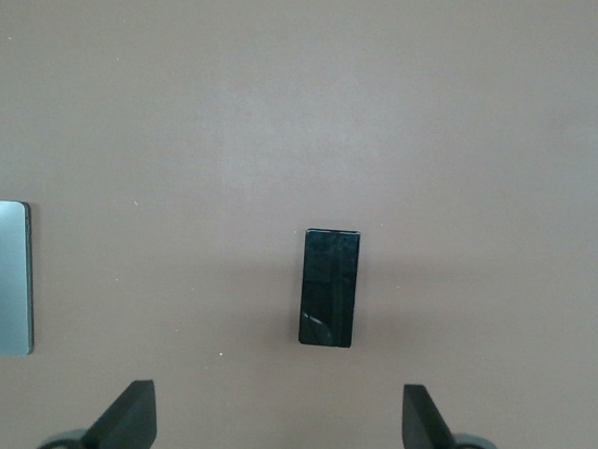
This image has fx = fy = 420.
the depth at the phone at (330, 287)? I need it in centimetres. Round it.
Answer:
Approximately 56 centimetres.
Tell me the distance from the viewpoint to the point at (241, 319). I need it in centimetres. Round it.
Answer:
Approximately 57 centimetres.
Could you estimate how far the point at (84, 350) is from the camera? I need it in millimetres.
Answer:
Approximately 583 millimetres.
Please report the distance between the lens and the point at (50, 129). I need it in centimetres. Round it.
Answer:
Approximately 56 centimetres.
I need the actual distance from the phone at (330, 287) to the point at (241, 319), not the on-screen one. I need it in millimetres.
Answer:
Approximately 130 millimetres.
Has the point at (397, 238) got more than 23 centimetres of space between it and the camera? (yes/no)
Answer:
Yes.
